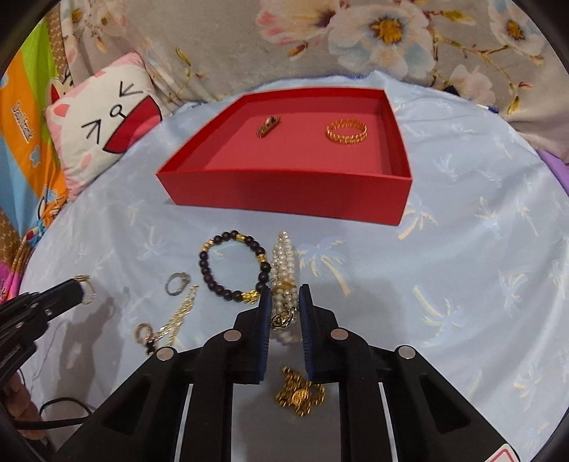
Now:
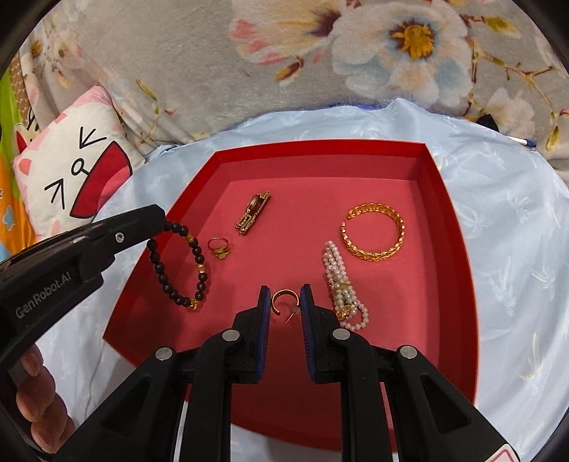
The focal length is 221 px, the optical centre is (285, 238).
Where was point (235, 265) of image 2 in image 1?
[256, 149]
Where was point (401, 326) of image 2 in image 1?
[364, 169]
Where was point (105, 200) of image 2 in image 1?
[135, 140]
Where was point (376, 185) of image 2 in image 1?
[351, 116]
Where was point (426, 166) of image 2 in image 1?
[384, 104]
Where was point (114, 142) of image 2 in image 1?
[149, 96]
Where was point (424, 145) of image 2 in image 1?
[383, 91]
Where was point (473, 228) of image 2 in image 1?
[420, 138]
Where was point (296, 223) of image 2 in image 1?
[297, 131]
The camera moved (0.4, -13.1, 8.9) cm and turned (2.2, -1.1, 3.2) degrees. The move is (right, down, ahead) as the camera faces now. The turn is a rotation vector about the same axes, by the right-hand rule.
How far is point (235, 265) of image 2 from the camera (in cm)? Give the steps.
Same point in image 1: (256, 149)
Lens distortion: too large to triangulate
Depth by eye ≈ 19.5 cm
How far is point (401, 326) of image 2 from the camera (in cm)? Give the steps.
Same point in image 1: (364, 169)
Lens distortion: too large to triangulate
Depth by eye ≈ 13.0 cm
